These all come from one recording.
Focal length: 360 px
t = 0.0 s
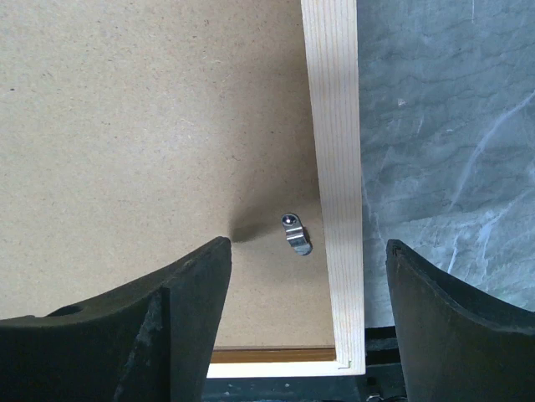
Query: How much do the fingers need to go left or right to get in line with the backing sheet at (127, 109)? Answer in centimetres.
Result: Left: 6.1 centimetres.
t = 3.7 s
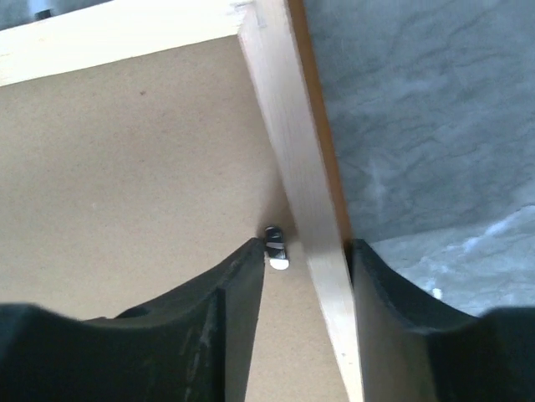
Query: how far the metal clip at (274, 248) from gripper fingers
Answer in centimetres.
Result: 1.5 centimetres.
